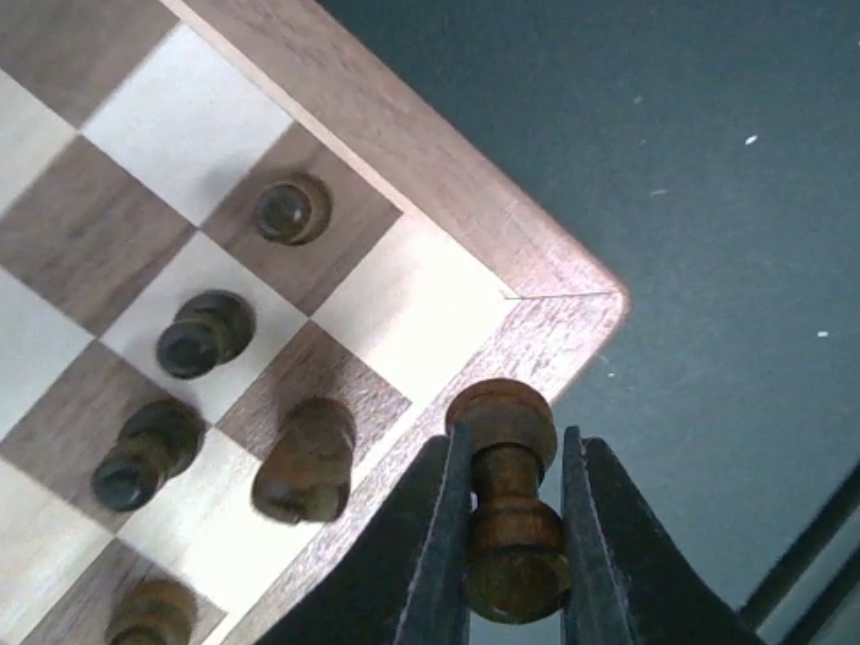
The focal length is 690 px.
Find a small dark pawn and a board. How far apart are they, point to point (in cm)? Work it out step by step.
Small dark pawn: pixel (154, 450), depth: about 12.8 cm
Board: pixel (143, 71), depth: about 14.0 cm
Gap across the image: about 7.4 cm
Depth gap = 14.0 - 12.8 = 1.2 cm
Total distance = sqrt(gap across the image^2 + depth gap^2) = sqrt(7.4^2 + 1.2^2) = 7.5 cm
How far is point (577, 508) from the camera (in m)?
0.069
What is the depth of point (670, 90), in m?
0.188
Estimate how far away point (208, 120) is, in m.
0.143
